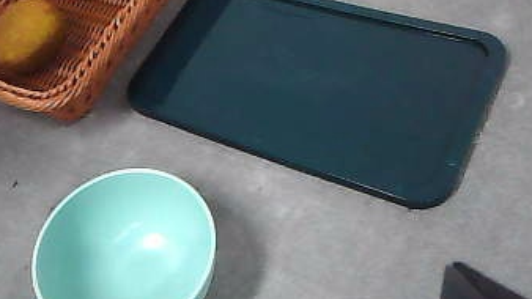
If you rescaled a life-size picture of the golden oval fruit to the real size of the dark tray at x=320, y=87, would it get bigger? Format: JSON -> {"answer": "yes"}
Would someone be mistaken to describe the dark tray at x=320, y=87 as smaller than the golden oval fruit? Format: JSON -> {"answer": "yes"}
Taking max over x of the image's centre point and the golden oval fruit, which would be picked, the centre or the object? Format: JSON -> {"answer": "the centre"}
